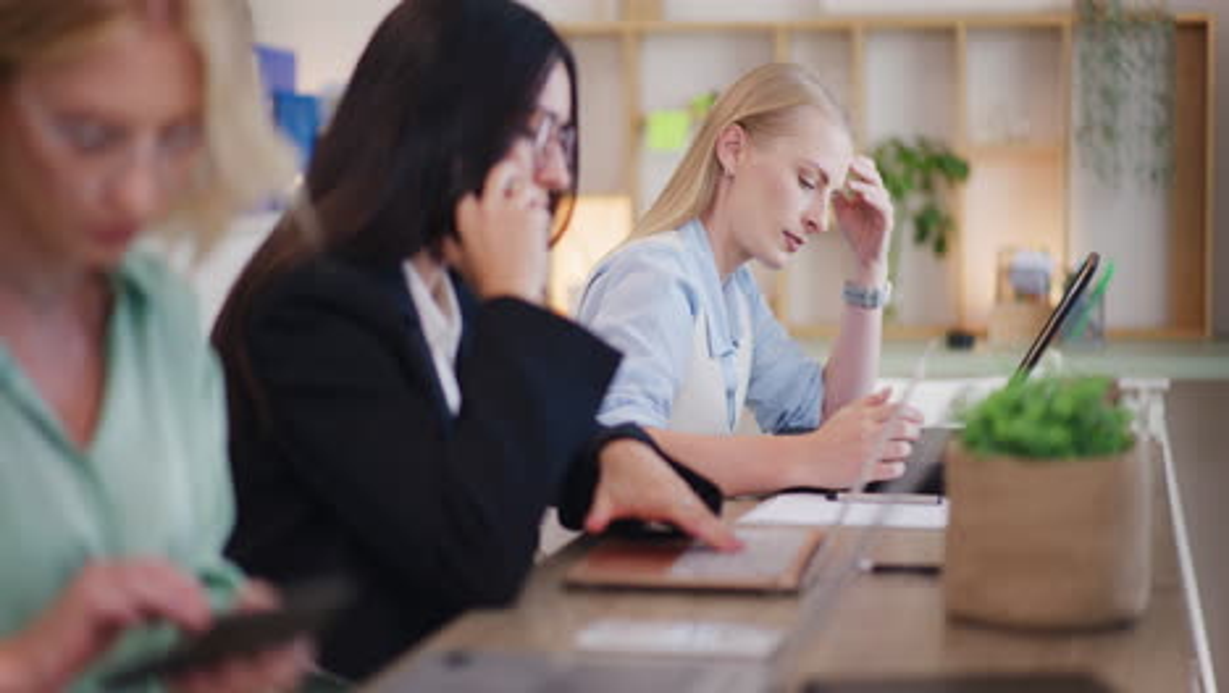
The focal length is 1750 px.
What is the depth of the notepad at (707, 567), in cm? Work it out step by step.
Endpoints: (576, 560), (813, 559)
True size ≈ 22.5 cm
Size in the image = sqrt((813 - 576)^2 + (560 - 559)^2) = 237 px
Distance = focal length * true size / size in the image = 1750 * 22.5 / 237 = 166.1 cm
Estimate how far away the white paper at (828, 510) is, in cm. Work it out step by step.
Endpoints: (752, 508), (947, 513)
True size ≈ 23.0 cm
Size in the image = sqrt((947 - 752)^2 + (513 - 508)^2) = 195 px
Distance = focal length * true size / size in the image = 1750 * 23.0 / 195 = 206.4 cm
